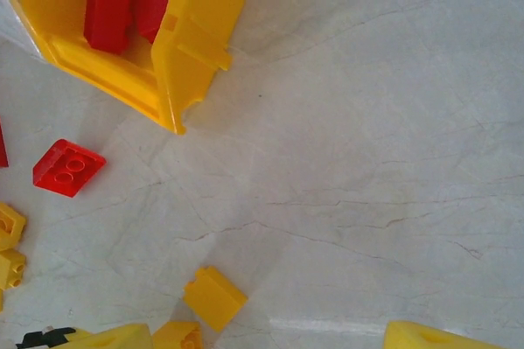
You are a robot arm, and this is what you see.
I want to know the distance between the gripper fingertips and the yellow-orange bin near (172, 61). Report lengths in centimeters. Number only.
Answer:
15.2
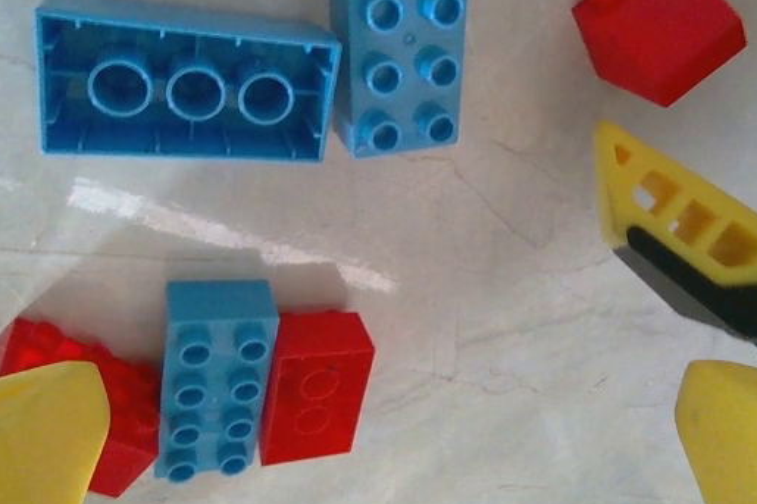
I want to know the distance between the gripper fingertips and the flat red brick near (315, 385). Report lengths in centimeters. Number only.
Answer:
10.1
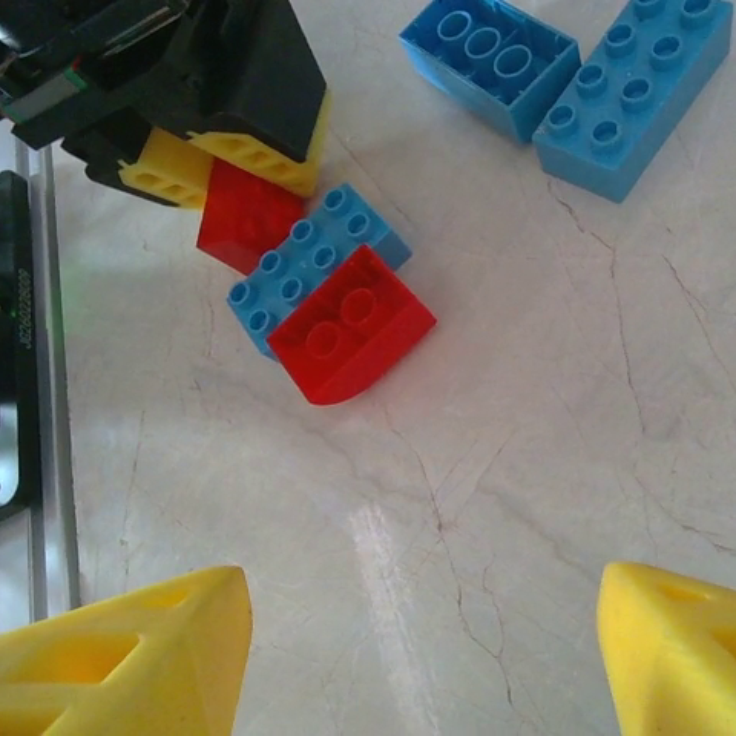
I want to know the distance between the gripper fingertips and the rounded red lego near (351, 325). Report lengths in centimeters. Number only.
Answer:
11.7
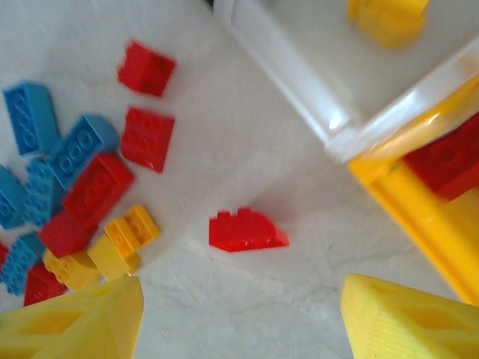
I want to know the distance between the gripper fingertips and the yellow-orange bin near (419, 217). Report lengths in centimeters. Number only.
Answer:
10.7
